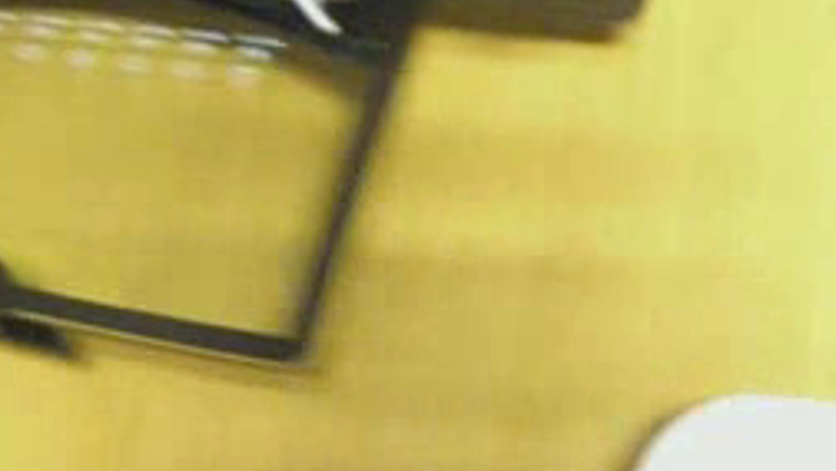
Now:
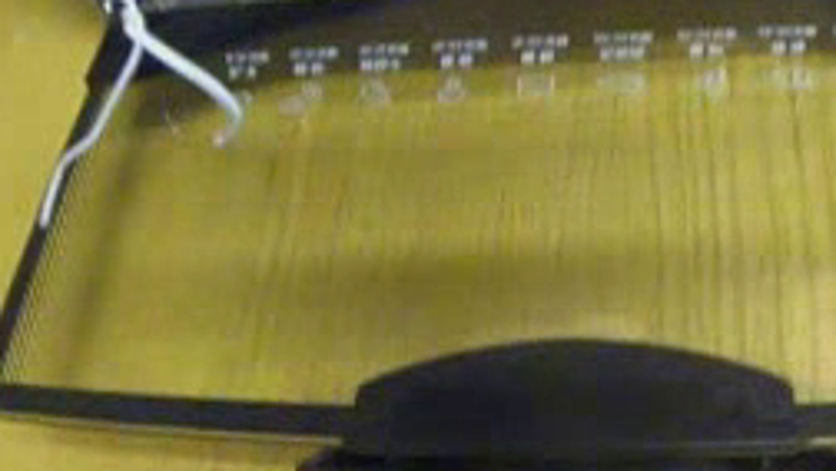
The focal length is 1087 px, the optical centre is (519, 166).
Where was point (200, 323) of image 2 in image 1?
out of view
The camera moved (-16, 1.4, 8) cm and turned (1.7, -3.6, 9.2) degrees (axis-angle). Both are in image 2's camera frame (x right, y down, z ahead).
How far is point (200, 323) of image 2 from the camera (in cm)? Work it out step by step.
Match in image 1: out of view, so can't triangulate
Depth by eye ≈ 26.5 cm
